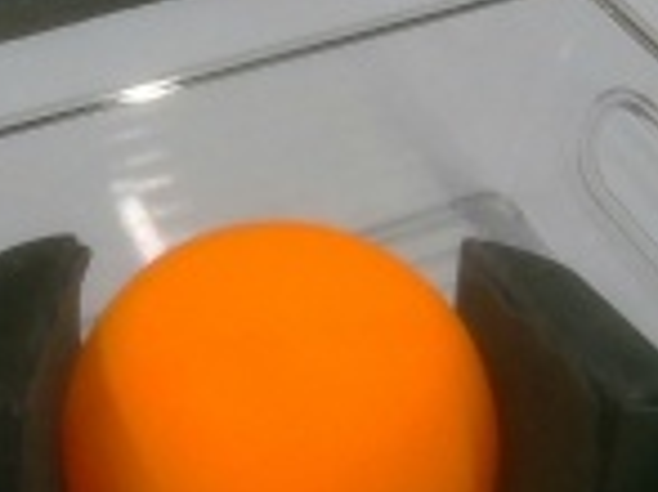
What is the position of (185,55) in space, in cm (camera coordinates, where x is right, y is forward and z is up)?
(-4.7, 31.6, 6.2)

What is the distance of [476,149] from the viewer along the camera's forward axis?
275mm

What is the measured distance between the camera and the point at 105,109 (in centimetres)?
19.6

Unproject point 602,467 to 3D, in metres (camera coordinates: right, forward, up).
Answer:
(0.019, 0.073, -0.016)

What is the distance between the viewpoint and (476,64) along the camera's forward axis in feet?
0.798

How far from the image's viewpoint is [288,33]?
0.329 meters

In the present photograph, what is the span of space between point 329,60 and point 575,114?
0.069 m

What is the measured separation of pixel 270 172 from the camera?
0.788ft

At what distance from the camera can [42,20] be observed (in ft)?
4.207

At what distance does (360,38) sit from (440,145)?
58mm

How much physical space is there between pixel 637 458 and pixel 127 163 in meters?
0.158

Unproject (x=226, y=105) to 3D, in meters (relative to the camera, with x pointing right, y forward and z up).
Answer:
(-0.023, 0.213, 0.031)

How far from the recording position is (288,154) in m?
0.238

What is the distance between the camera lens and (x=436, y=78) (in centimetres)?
24.1

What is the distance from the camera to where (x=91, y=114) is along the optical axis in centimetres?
19.5
